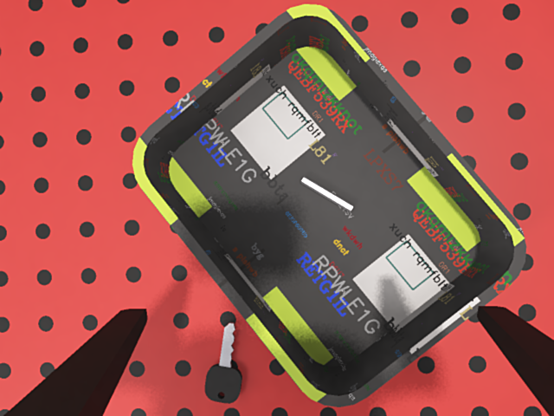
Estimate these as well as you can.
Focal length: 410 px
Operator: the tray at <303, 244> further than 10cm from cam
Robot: yes
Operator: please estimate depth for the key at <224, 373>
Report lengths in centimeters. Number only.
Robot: 24
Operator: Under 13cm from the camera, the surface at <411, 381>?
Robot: no
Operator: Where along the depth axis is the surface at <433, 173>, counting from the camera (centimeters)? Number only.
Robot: 23
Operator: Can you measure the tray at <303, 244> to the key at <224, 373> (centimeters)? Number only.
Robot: 9
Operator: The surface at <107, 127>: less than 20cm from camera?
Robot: no
